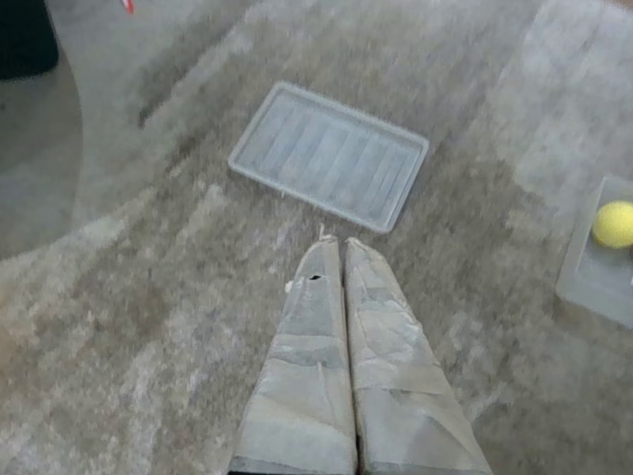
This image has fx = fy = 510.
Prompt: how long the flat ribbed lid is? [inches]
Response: approx. 10.8 inches

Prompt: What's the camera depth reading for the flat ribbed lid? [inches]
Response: approx. 31.5 inches

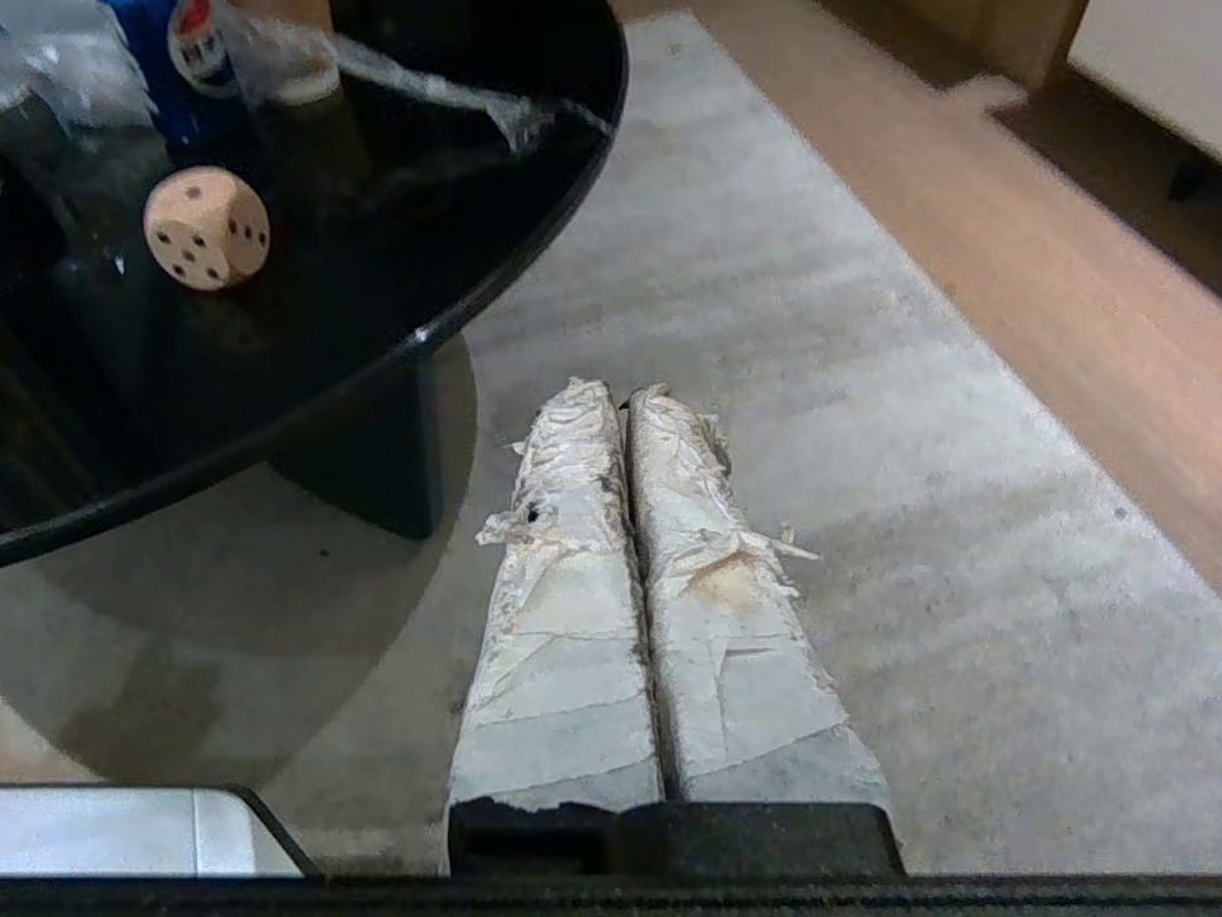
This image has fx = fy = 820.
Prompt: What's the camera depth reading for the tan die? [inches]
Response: approx. 17.2 inches

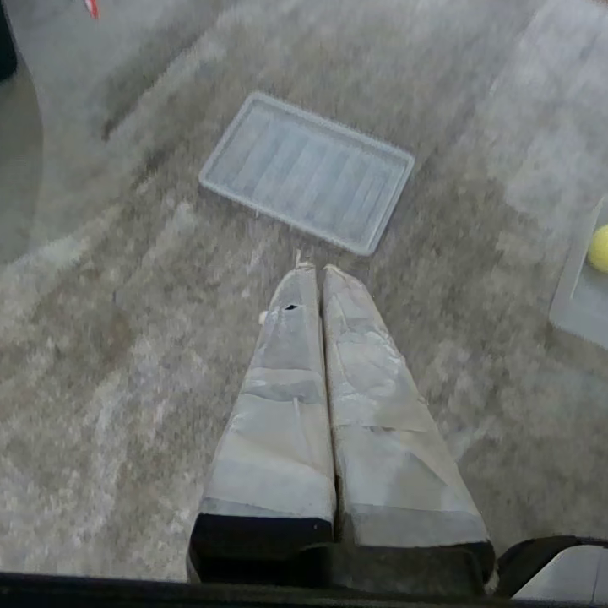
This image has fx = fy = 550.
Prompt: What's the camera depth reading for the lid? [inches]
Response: approx. 31.3 inches

